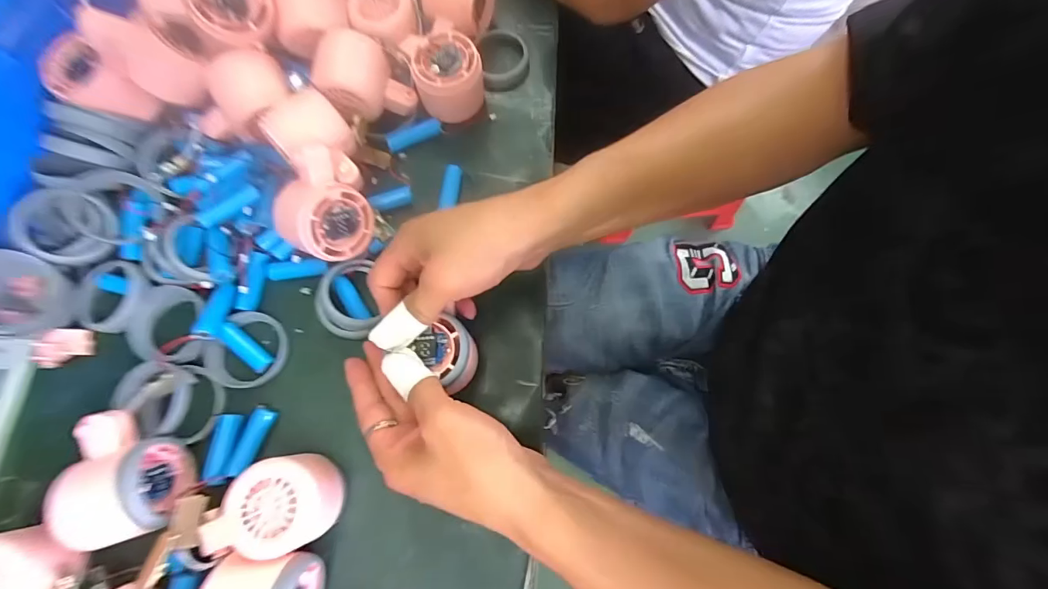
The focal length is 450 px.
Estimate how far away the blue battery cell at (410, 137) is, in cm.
40.5
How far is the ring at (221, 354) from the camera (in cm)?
35.3
